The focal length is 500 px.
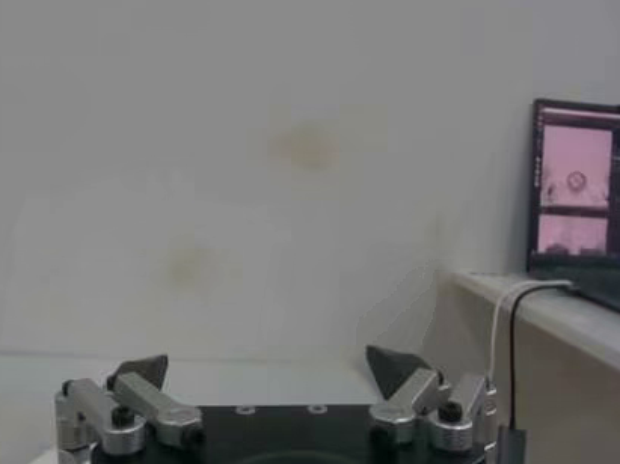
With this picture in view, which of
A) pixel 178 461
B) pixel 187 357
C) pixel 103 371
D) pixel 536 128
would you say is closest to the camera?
pixel 178 461

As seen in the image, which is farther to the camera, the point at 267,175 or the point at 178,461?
the point at 267,175

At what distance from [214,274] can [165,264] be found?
72mm

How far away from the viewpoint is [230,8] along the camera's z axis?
66.1 centimetres

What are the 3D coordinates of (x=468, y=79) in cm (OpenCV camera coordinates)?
(22.5, -22.1, 75.7)

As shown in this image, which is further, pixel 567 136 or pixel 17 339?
pixel 567 136

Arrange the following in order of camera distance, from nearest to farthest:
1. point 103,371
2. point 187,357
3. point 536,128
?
point 103,371
point 187,357
point 536,128

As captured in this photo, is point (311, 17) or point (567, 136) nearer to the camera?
point (311, 17)

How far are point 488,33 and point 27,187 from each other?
68.2cm

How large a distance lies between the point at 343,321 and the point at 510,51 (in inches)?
18.26

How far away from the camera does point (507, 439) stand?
1.839 feet

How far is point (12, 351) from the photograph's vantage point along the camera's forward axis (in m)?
0.638

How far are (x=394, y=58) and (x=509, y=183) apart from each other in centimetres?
25.8

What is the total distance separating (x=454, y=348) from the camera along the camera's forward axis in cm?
80.8

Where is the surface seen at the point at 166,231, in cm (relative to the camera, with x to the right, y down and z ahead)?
(-20.0, -0.1, 67.3)

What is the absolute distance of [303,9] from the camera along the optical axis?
68.6cm

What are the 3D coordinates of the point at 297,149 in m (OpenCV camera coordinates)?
(-0.020, -0.115, 0.706)

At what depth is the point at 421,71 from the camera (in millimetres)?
738

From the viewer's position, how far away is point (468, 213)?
78.3 centimetres

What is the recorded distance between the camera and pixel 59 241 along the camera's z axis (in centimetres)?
63.9

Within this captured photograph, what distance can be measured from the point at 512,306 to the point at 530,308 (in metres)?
0.023

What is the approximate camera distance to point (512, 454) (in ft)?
1.825

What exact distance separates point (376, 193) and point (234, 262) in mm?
229
